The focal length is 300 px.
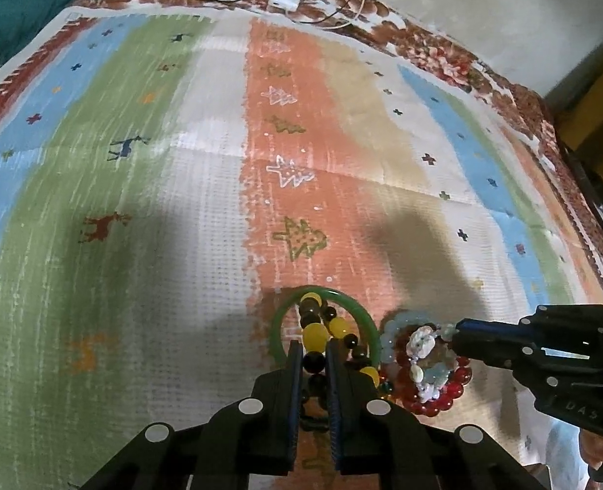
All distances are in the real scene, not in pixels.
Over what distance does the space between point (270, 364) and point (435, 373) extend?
11.9 centimetres

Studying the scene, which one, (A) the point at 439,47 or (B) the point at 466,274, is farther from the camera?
(A) the point at 439,47

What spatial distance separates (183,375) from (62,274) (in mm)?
101

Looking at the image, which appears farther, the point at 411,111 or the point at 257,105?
the point at 411,111

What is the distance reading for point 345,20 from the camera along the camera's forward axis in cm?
58.9

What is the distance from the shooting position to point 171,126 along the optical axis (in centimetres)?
23.9

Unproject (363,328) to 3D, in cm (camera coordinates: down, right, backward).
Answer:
(5.5, 4.1, -19.3)

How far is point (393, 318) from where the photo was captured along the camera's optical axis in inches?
8.34

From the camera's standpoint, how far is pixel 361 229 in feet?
0.816

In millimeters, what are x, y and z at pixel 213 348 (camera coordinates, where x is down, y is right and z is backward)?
(57, -50, -158)

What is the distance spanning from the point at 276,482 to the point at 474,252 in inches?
11.52

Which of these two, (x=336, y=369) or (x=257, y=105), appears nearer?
(x=336, y=369)

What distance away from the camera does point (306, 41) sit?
0.452 metres

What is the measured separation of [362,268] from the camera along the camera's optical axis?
0.227m

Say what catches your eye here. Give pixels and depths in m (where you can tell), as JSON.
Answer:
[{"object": "striped mat", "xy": [137, 199], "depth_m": 0.191}, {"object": "yellow-and-dark bead strand", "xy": [315, 333]}]

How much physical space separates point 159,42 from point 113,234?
32.8 cm

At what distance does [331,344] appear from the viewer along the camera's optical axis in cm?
11.5

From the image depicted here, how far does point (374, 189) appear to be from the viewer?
0.285 metres
